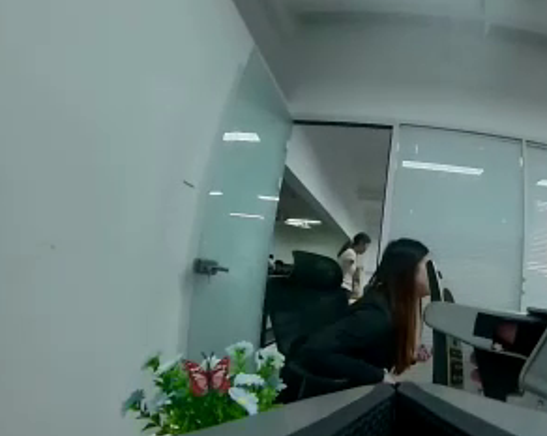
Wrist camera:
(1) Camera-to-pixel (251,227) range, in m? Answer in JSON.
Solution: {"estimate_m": 2.08}
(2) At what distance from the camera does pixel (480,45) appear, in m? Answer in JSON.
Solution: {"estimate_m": 1.95}
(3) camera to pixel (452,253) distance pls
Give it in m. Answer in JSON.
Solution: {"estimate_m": 1.73}
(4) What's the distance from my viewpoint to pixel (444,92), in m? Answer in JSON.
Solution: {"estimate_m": 2.00}
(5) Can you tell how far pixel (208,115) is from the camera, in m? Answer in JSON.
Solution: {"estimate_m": 1.61}
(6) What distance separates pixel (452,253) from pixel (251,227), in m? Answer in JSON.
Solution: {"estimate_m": 1.46}
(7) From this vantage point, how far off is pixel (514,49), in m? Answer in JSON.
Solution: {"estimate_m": 1.82}
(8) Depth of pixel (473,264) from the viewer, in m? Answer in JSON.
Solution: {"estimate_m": 1.66}
